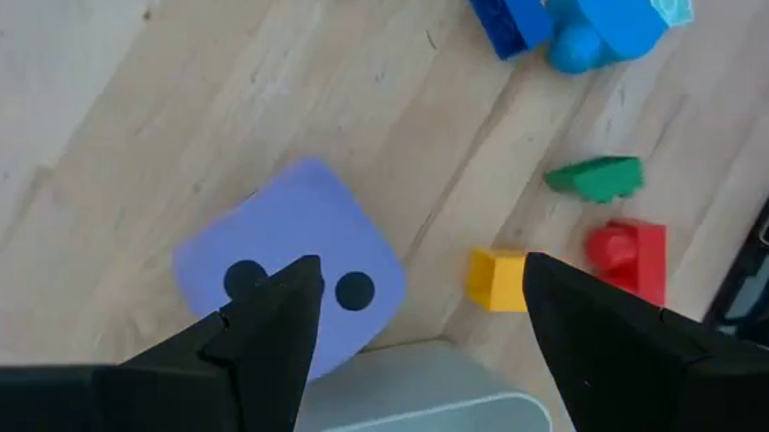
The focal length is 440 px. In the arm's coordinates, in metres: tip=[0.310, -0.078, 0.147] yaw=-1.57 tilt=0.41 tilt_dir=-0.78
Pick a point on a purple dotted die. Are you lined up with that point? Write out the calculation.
Purple dotted die: pixel (300, 218)
Going straight down, the gripper lands at: (352, 227)
Offset right in the picture ≈ -0.020 m
Offset up in the picture ≈ 0.005 m
Picture right, in the arm's axes = (cos(yaw), sin(yaw)) = (cos(-1.57), sin(-1.57)) = (0.001, -1.000)
Picture up, in the arm's axes = (-sin(yaw), cos(yaw)) = (1.000, 0.001)
Move = offset right × picture right + offset up × picture up = -0.020 × (0.001, -1.000) + 0.005 × (1.000, 0.001) = (0.005, 0.020) m
New position = tip + move = (0.310, -0.078) + (0.005, 0.020) = (0.315, -0.058) m
Length of the move = √(0.005² + 0.020²) = 0.021 m
Lined up (within 0.02 m)? 0.021 ≥ 0.02, so no
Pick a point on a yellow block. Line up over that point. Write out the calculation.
Yellow block: pixel (494, 282)
Going straight down, the gripper lands at: (352, 227)
Offset right in the picture ≈ 0.094 m
Offset up in the picture ≈ -0.042 m
Picture right, in the arm's axes = (cos(yaw), sin(yaw)) = (cos(-1.57), sin(-1.57)) = (0.001, -1.000)
Picture up, in the arm's axes = (-sin(yaw), cos(yaw)) = (1.000, 0.001)
Move = offset right × picture right + offset up × picture up = 0.094 × (0.001, -1.000) + (-0.042) × (1.000, 0.001) = (-0.042, -0.094) m
New position = tip + move = (0.310, -0.078) + (-0.042, -0.094) = (0.268, -0.172) m
Length of the move = √((-0.042)² + (-0.094)²) = 0.103 m
Lined up already (within 0.02 m)? 0.103 ≥ 0.02, so no
